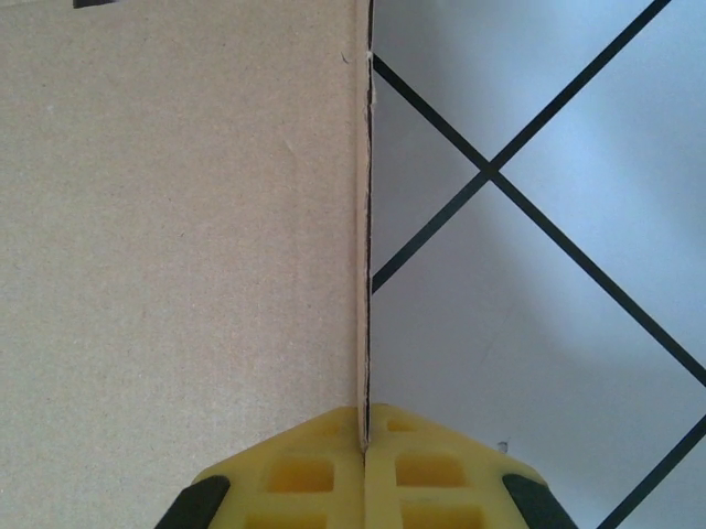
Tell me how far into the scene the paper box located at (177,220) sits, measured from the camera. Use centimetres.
About 13.5 centimetres.
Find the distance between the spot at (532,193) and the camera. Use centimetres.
About 13.7 centimetres.
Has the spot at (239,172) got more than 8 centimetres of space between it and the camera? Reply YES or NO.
YES.
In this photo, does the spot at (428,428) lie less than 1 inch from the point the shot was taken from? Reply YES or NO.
NO.
